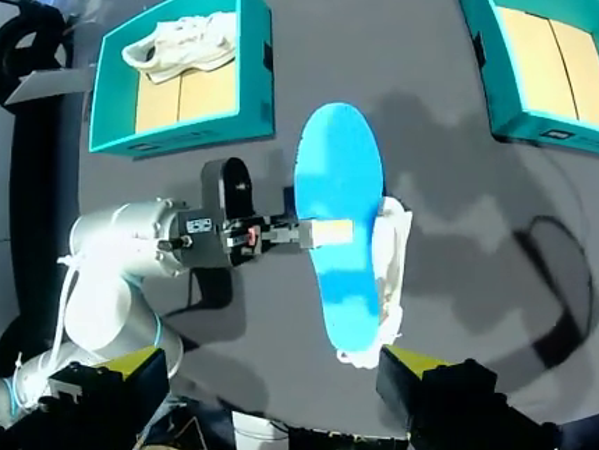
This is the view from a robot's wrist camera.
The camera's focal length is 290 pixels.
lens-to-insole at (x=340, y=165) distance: 11.1 inches
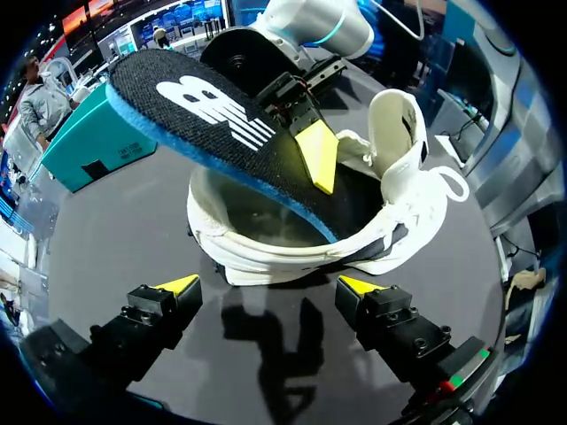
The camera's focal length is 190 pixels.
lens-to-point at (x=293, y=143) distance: 4.1 inches
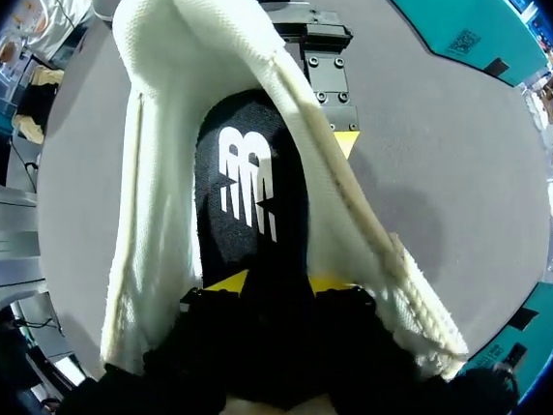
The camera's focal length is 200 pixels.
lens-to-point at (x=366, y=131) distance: 5.4 inches
